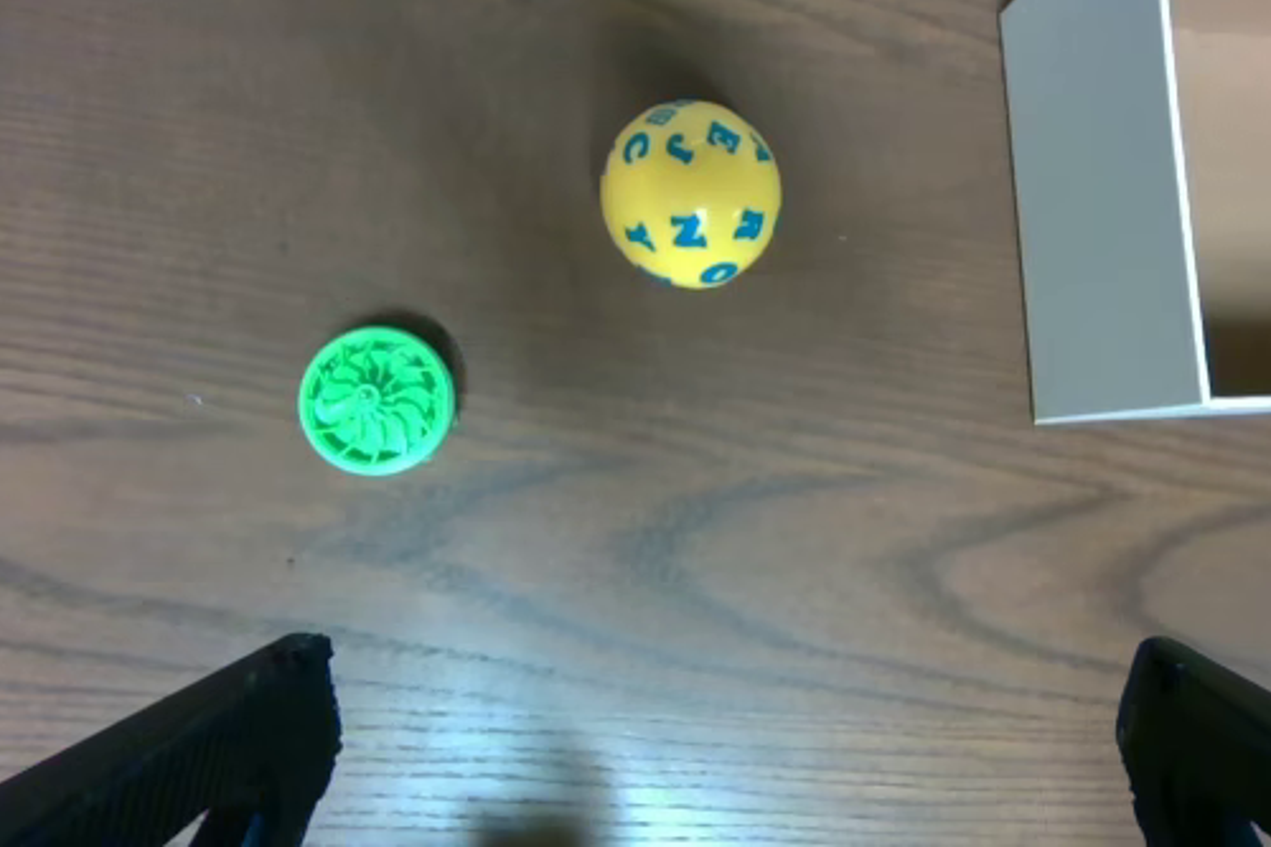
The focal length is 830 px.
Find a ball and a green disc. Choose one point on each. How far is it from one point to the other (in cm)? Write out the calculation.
Ball: pixel (692, 171), depth ≈ 27.2 cm
Green disc: pixel (374, 387), depth ≈ 28.5 cm
Difference in the image plane ≈ 13.1 cm
Depth difference = 28.5 - 27.2 = 1.3 cm
Distance = √(difference in the image plane² + depth difference²) = √(13.1² + 1.3²) = 13.2 cm
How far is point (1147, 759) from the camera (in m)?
0.09
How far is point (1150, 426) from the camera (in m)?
0.36
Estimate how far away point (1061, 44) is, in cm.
32.0
